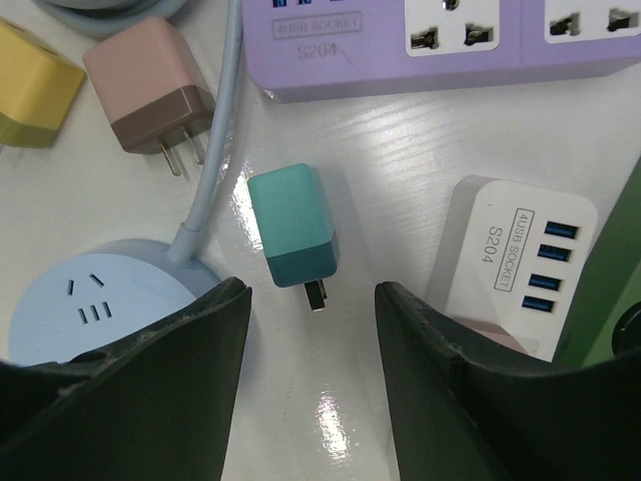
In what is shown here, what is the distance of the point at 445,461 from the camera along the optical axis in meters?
0.074

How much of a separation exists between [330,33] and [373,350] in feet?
0.476

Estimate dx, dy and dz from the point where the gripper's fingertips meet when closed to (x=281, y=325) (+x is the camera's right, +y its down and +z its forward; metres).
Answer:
(-0.016, 0.026, 0.051)

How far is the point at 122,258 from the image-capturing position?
17.2 centimetres

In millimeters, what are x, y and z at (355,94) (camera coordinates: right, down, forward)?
(16, -62, 170)

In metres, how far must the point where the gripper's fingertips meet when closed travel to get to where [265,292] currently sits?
0.055

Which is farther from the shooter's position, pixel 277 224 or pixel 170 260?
pixel 170 260

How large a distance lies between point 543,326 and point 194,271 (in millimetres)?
154

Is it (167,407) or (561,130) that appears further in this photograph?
(561,130)

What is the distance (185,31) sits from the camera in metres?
0.177

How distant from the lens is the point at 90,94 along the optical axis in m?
0.188

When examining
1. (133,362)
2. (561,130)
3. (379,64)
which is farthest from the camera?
(561,130)

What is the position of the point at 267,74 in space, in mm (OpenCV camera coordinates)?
(-19, -62, 150)

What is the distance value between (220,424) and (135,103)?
0.418ft

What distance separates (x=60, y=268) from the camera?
175 millimetres

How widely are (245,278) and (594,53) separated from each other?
6.70 inches

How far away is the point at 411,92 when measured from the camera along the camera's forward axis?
17.4cm

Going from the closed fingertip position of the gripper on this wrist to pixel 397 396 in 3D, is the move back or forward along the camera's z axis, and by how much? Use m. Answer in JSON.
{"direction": "back", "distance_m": 0.039}

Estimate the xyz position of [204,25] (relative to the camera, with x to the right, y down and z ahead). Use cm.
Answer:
(-5.1, -9.5, 17.6)

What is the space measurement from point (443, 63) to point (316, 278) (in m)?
0.093

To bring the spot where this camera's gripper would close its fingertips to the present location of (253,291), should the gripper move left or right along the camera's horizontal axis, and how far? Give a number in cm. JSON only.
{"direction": "left", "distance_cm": 3.0}

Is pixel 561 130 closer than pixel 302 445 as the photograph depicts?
Yes

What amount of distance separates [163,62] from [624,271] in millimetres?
204

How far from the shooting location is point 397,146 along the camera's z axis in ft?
0.589

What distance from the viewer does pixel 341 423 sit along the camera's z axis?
0.683 ft

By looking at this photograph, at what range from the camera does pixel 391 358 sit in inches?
4.72

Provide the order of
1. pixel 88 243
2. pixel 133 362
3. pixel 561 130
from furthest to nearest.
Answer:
pixel 88 243, pixel 561 130, pixel 133 362
